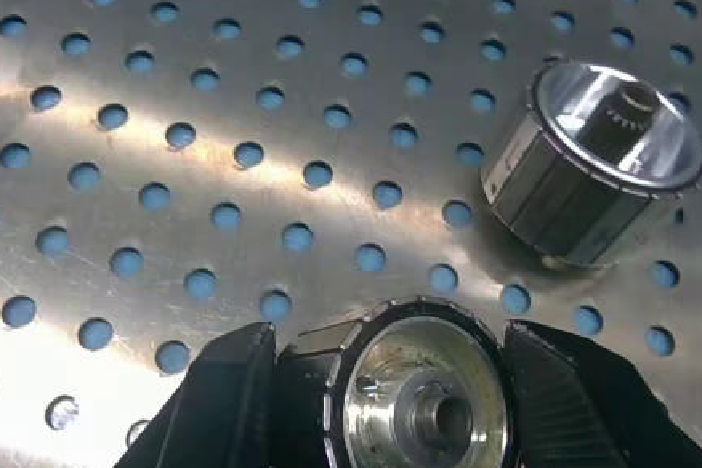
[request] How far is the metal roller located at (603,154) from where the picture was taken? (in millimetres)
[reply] 140 millimetres, roughly.
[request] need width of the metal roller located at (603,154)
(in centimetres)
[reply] Somewhere near 3.8 centimetres.
